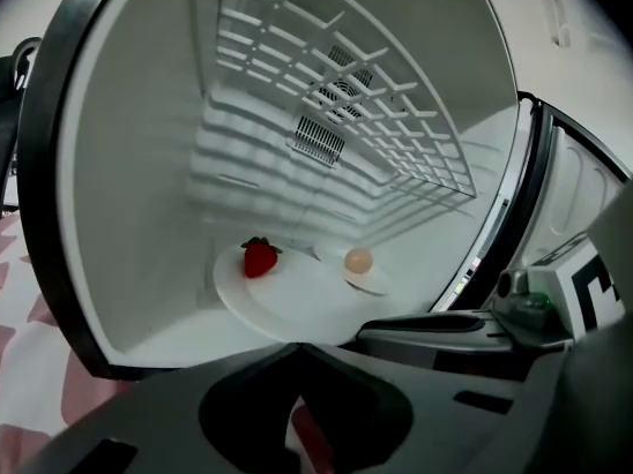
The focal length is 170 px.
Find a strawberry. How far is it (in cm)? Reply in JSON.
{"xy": [260, 255], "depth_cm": 15.8}
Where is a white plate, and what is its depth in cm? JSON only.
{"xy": [373, 281], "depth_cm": 26.6}
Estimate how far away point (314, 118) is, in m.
0.216
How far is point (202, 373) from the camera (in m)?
0.062
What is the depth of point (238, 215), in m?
0.253
